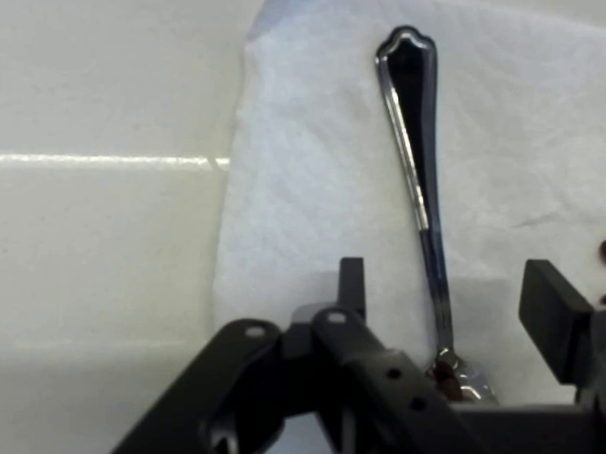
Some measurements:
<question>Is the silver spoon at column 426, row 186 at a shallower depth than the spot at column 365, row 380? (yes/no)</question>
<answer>no</answer>
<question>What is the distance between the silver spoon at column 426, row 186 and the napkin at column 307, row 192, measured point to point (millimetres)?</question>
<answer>41 mm or so.</answer>
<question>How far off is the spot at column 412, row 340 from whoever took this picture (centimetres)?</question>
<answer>The camera is 19.2 cm from the spot at column 412, row 340.</answer>
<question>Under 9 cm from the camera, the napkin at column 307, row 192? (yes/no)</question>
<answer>no</answer>
